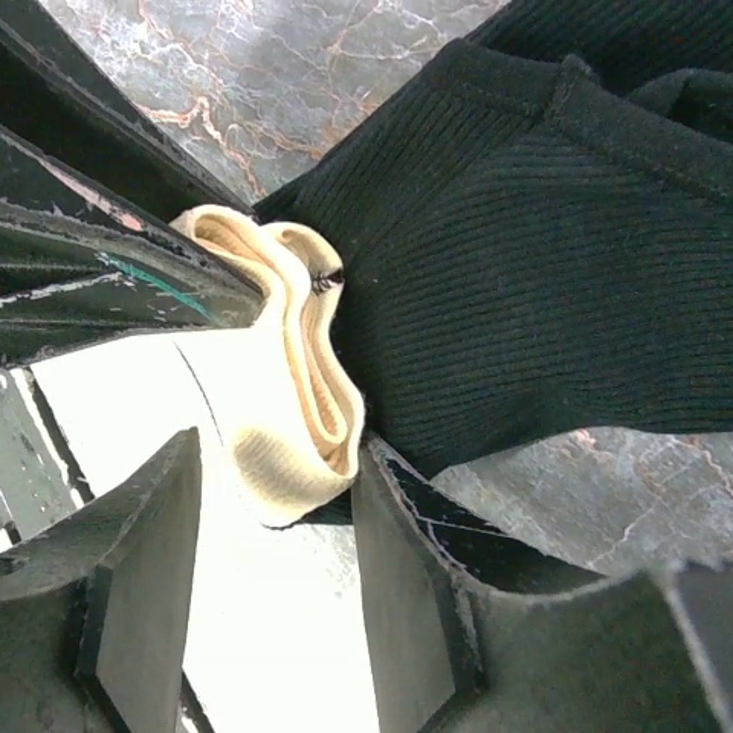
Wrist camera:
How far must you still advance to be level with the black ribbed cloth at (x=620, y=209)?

around 0.6 cm

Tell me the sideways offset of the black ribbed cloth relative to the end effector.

5.7 cm right

